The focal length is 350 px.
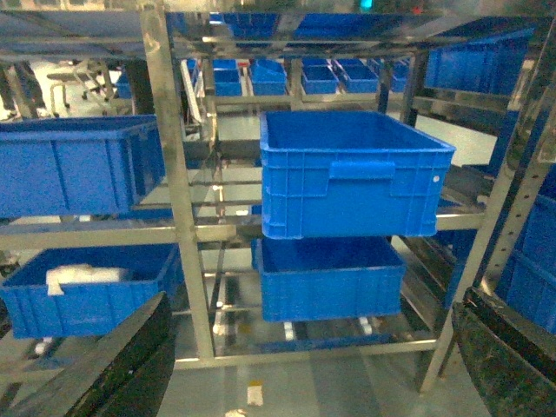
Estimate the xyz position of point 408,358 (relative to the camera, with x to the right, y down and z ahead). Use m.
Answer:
(0.429, 0.505, 1.223)

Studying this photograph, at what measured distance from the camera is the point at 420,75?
4.059ft

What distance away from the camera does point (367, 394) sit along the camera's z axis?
110.4 cm

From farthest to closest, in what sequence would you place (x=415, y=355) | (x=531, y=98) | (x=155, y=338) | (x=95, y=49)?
(x=415, y=355)
(x=95, y=49)
(x=531, y=98)
(x=155, y=338)

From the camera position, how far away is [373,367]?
1.194 metres

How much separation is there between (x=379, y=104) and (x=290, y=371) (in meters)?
1.027

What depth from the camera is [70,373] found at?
0.070m

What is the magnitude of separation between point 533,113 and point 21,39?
3.404ft

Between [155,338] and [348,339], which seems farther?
[348,339]

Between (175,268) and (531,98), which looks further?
(175,268)

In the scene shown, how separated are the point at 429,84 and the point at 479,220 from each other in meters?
0.814

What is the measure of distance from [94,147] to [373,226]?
1.809 feet

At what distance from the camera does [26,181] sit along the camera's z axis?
26.91 inches

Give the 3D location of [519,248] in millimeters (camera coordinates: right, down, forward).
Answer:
(613, 88, 917)

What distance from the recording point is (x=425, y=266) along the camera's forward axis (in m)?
1.339

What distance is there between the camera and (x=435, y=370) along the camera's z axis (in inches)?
40.67

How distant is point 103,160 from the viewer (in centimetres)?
68.7

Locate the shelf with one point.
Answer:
(175, 192)
